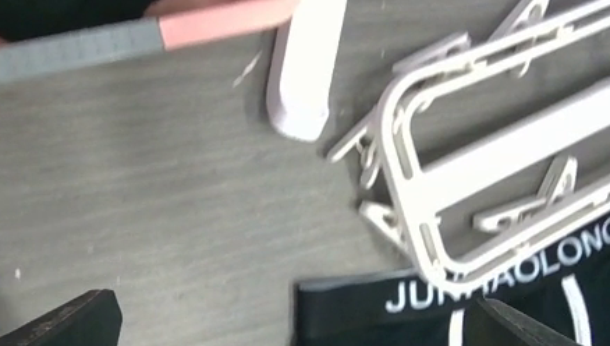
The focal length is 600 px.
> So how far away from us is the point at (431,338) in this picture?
15.2 in
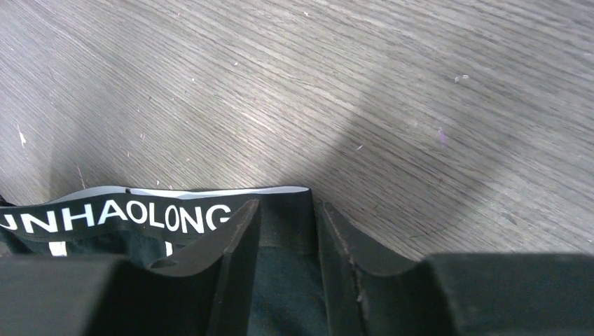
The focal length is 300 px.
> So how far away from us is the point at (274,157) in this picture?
6.3 in
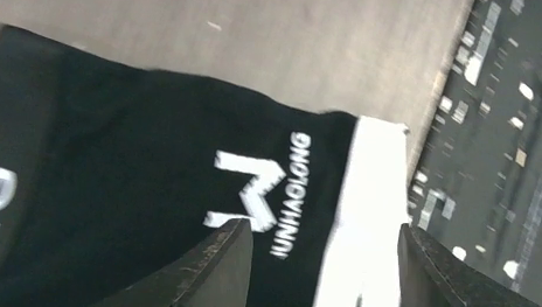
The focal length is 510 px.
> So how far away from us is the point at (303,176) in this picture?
8.7 in
